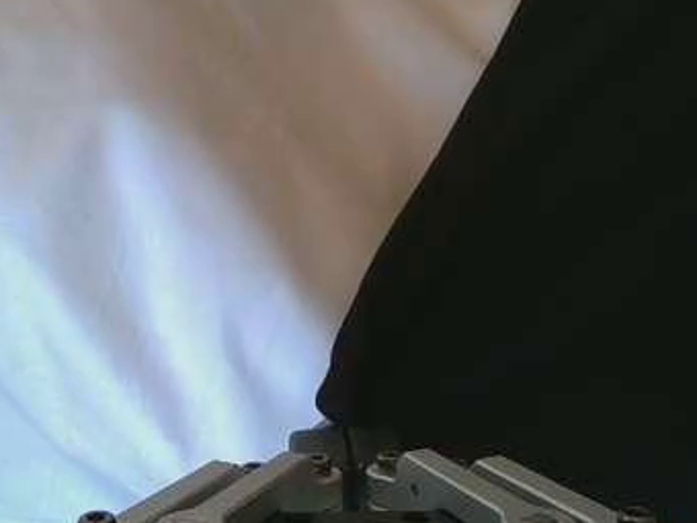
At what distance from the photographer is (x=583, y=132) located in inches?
12.30

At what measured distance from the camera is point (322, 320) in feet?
0.768

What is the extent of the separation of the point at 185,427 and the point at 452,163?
0.128 m

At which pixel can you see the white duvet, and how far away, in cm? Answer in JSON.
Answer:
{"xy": [91, 208], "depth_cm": 23.2}

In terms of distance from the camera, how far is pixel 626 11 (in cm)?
36.2

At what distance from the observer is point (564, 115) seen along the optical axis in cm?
31.4

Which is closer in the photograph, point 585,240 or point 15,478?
point 15,478

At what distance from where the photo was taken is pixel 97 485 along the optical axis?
239 mm

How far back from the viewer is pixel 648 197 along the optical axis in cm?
30.2

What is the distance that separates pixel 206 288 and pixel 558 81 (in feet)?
0.570

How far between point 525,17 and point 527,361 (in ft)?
0.516

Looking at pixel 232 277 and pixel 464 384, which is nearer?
pixel 232 277

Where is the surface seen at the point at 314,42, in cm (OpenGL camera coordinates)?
(-1.3, 8.5, -31.2)

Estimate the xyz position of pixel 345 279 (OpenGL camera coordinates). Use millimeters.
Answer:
(-1, -6, -247)

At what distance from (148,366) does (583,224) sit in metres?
0.158

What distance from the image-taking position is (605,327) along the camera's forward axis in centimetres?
26.9

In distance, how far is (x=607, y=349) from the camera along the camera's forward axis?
26.7cm

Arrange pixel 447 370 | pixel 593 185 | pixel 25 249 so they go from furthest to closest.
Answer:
1. pixel 593 185
2. pixel 447 370
3. pixel 25 249
